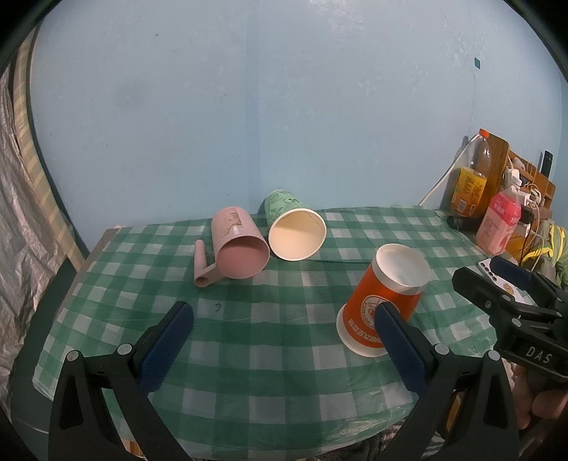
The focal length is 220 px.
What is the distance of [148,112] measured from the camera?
0.945ft

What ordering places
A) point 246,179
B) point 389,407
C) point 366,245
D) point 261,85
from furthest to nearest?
point 246,179 → point 366,245 → point 261,85 → point 389,407

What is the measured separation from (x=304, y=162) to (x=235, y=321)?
30.6 centimetres

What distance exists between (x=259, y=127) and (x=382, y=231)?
311 mm

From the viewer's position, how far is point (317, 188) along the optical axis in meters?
0.437

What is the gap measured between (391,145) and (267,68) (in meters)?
0.294

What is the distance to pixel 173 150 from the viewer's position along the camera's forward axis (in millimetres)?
342

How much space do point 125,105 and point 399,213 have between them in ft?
2.083

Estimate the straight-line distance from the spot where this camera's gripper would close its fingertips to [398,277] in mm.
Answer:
105

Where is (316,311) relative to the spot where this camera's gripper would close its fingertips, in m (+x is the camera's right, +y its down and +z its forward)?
(0.042, 0.056, 0.132)

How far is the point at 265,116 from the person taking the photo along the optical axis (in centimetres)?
33.7

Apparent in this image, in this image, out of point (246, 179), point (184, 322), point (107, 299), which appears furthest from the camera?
point (246, 179)

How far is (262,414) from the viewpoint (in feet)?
0.518

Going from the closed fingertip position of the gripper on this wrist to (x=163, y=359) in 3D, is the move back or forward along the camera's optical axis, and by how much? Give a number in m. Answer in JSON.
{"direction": "back", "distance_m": 0.059}

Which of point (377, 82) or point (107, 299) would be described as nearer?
point (107, 299)

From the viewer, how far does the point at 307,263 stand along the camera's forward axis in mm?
334

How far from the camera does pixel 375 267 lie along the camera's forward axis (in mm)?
180

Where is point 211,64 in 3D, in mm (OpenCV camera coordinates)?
(-120, -292, 263)

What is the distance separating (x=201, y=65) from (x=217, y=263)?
32.8cm

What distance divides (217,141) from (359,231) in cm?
31.5

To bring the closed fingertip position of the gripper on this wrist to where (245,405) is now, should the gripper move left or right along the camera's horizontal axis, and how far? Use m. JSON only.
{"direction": "left", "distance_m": 0.036}

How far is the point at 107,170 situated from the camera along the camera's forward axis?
1.075 ft

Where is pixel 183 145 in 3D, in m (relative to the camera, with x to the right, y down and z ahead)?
(-0.181, -0.170, 0.341)

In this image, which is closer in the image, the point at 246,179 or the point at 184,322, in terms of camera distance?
the point at 184,322

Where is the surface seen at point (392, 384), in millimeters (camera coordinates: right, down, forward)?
(119, 158, 177)

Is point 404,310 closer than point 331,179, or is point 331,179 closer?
point 404,310

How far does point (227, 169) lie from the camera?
38.4 cm
